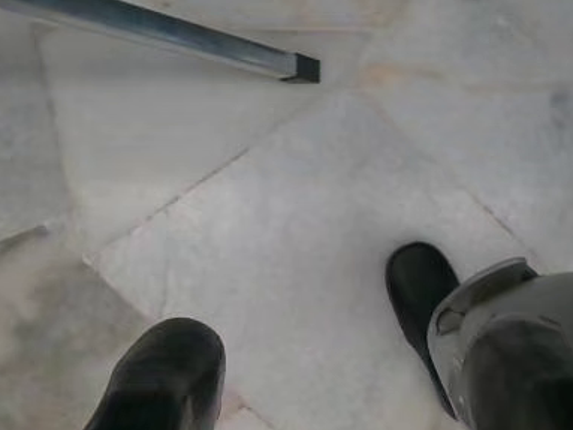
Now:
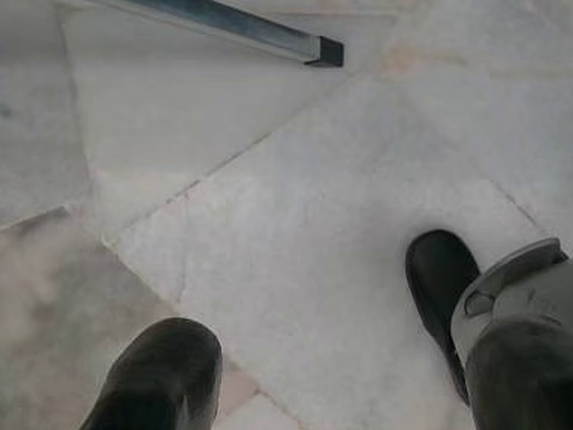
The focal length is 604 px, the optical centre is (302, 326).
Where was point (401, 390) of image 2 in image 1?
[384, 402]
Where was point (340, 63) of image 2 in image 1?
[316, 79]
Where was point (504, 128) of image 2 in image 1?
[480, 140]
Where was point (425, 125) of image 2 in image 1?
[402, 139]
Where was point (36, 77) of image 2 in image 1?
[14, 96]
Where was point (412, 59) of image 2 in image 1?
[387, 74]
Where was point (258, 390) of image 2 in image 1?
[242, 404]
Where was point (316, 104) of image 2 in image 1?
[293, 119]
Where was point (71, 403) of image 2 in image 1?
[54, 422]
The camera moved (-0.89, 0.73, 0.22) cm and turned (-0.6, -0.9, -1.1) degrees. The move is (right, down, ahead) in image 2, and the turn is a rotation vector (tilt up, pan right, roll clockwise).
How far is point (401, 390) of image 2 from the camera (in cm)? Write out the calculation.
Same point in image 1: (384, 402)
Lens distortion: small
Corrected for the turn = (384, 402) rotated by (0.6, 0.9, 1.1) degrees = (392, 397)
Disparity in x = 392 - 401 = -9 px, too small to triangulate
Depth: about 62.9 cm
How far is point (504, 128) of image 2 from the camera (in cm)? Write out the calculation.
Same point in image 1: (480, 140)
Lens distortion: small
Corrected for the turn = (480, 140) rotated by (0.6, 0.9, 1.1) degrees = (495, 136)
Disparity in x = 495 - 504 = -9 px, too small to triangulate
Depth: about 57.4 cm
